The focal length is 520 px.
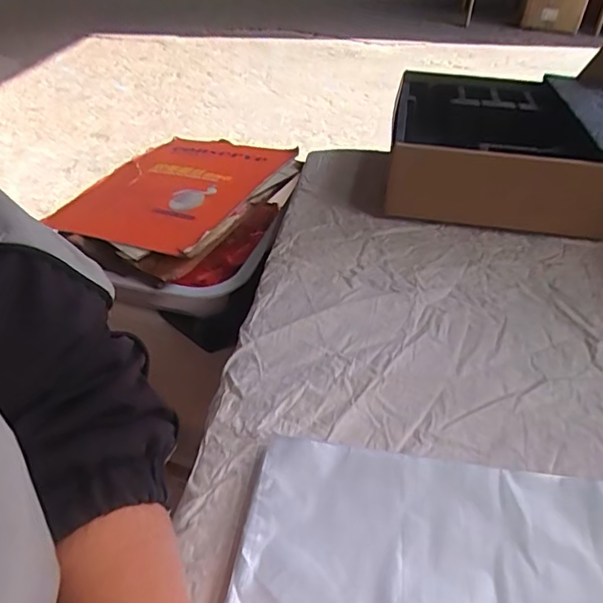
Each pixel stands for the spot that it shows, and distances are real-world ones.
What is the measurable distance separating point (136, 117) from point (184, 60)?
616mm

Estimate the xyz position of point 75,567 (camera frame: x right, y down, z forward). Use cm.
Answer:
(-10.1, 11.9, 23.3)

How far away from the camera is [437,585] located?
11.95 inches

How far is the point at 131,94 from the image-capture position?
7.790 feet

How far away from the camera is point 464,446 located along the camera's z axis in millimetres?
382

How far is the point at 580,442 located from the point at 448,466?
10.9 centimetres

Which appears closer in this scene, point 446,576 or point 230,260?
point 446,576

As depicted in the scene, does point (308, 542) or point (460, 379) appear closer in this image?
point (308, 542)

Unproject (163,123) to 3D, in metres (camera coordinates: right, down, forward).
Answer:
(-0.571, -0.737, 2.161)

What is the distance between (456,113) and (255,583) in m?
0.69

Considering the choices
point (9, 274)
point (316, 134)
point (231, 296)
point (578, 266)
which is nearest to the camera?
point (9, 274)

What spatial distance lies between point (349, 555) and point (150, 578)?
12.5cm

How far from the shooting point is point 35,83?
8.036 ft

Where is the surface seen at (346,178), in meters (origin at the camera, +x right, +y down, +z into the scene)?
(0.069, -0.187, 0.795)

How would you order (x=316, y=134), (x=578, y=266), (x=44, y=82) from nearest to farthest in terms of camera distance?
(x=578, y=266) → (x=316, y=134) → (x=44, y=82)

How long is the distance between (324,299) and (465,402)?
16.5 centimetres

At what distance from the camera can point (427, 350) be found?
45.4cm

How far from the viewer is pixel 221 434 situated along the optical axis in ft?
1.30

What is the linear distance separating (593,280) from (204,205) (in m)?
0.47

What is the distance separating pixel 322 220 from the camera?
0.62m

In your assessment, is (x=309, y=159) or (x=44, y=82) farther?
(x=44, y=82)

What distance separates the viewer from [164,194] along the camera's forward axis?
71.5cm

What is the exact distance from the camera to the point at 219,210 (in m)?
0.70
